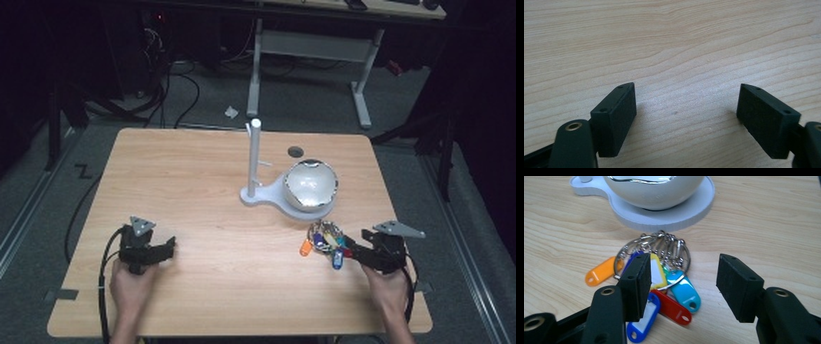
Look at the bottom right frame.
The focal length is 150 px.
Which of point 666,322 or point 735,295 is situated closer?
point 735,295

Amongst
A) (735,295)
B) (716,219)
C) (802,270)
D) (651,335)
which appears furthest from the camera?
(716,219)

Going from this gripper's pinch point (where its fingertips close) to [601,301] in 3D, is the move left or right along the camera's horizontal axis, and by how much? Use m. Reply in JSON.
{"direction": "left", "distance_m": 0.039}

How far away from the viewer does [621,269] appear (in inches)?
7.05

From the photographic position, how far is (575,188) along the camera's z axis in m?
0.261

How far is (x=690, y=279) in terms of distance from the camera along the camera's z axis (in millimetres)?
171

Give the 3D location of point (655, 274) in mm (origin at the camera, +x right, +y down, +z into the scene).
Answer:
(-17, 15, 162)

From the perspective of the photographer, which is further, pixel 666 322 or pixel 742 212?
pixel 742 212

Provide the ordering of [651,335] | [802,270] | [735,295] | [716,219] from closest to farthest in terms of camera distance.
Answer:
[735,295] → [651,335] → [802,270] → [716,219]

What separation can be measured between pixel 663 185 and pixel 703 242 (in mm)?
85

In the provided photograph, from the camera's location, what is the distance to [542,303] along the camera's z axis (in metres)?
0.164

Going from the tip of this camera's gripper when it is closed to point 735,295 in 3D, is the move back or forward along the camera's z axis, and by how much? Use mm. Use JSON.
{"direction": "back", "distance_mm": 29}

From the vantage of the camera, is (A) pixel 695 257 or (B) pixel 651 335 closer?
(B) pixel 651 335

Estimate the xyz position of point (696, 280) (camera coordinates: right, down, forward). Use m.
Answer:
(0.027, 0.022, 0.171)

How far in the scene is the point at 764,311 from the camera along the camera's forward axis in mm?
71

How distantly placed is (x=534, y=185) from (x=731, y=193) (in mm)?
370

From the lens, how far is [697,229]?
0.211 meters

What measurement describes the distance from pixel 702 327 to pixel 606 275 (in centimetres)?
11.9

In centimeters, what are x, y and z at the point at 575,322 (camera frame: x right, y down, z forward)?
(-4.2, 2.7, 6.6)

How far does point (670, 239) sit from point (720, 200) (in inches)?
4.69

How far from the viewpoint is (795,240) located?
19.3 centimetres

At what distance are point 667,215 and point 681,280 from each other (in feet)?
0.324

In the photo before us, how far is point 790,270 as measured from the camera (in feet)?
0.562

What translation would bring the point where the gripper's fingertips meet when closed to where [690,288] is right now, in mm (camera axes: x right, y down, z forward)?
(10, 20, 43)

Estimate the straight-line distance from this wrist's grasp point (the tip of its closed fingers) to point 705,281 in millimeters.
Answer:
65

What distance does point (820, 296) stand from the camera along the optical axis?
0.154m

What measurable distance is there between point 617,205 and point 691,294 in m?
0.171
